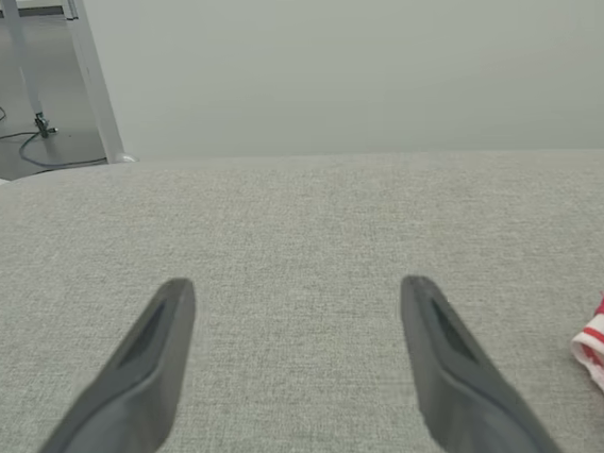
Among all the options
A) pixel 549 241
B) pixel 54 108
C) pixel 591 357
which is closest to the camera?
pixel 591 357

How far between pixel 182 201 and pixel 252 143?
0.882ft

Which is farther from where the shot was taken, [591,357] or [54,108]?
[54,108]

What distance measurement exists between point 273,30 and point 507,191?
30.8cm

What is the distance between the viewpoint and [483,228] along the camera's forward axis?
0.294 meters

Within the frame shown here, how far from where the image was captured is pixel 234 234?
306 mm

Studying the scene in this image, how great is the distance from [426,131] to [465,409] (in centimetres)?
51.0

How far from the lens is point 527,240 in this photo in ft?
0.922

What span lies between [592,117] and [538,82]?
71 millimetres

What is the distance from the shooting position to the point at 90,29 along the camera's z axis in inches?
22.64

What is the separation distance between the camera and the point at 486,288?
25.2 cm

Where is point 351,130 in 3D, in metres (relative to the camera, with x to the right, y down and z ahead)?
(0.053, -0.104, 0.575)

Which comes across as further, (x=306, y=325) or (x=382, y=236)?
(x=382, y=236)

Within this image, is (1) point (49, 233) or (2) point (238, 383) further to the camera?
(1) point (49, 233)

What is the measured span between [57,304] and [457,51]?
424 mm

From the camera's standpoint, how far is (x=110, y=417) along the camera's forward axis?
73 millimetres

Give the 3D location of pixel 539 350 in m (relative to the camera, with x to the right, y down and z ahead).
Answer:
(0.099, 0.052, 0.217)

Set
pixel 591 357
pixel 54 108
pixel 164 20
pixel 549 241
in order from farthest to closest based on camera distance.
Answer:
pixel 54 108
pixel 164 20
pixel 549 241
pixel 591 357

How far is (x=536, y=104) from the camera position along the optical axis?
1.751 ft

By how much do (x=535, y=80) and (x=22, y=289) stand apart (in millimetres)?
484

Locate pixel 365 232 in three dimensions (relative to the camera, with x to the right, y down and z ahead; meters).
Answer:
(0.036, 0.004, 0.299)

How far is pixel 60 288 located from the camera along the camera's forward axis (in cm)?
27.7

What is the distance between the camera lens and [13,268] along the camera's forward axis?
29.9cm
